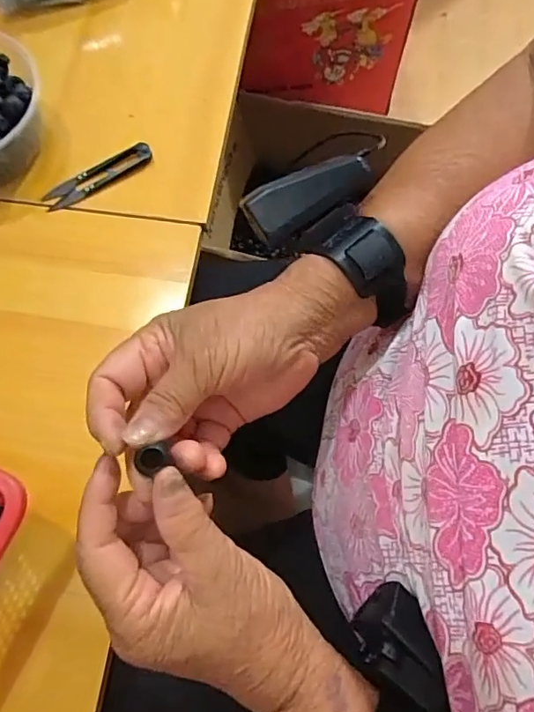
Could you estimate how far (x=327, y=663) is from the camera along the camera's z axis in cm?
23.8

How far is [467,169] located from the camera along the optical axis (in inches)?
11.18

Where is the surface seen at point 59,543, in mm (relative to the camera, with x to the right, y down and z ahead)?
(-148, 133, 363)

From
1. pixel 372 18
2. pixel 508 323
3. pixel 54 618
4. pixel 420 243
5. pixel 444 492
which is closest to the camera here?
pixel 508 323

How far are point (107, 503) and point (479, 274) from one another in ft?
0.645

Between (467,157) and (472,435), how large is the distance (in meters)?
0.161

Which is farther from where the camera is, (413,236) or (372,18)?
(372,18)

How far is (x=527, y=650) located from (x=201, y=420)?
18.3 cm

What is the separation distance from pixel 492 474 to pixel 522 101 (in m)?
0.207

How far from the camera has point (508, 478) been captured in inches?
7.72

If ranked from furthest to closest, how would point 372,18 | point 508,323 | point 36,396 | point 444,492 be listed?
1. point 372,18
2. point 36,396
3. point 444,492
4. point 508,323

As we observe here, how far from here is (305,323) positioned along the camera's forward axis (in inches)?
10.75

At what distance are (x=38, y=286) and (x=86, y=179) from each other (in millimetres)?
106

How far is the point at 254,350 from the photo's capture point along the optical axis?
262 mm

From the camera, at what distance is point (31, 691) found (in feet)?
1.080

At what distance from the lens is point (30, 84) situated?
449mm

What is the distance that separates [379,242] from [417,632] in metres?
0.199

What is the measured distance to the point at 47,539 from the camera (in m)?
0.364

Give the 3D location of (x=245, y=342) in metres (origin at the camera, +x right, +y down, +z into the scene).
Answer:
(-0.011, -0.007, 0.262)

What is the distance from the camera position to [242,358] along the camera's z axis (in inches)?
10.26

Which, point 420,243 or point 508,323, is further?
point 420,243

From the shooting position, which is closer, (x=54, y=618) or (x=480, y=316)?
(x=480, y=316)

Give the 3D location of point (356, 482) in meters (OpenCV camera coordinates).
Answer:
(0.052, 0.074, 0.302)
